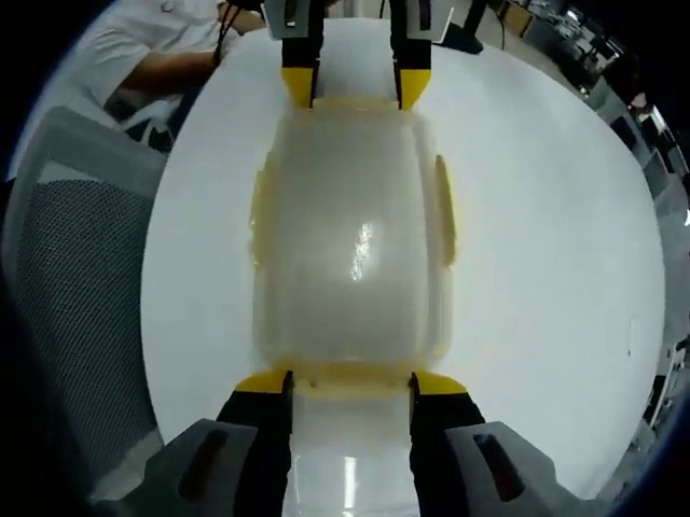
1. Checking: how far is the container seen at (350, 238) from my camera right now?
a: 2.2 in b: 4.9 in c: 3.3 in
b
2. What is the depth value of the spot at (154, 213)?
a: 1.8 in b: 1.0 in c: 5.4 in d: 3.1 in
c
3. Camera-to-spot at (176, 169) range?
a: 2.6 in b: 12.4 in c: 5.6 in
c
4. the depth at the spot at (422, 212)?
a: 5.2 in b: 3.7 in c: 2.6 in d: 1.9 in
a
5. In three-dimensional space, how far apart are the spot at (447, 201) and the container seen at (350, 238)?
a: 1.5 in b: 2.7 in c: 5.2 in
b
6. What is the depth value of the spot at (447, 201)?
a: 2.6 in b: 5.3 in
b
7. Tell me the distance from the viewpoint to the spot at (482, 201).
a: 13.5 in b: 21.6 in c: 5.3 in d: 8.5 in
c
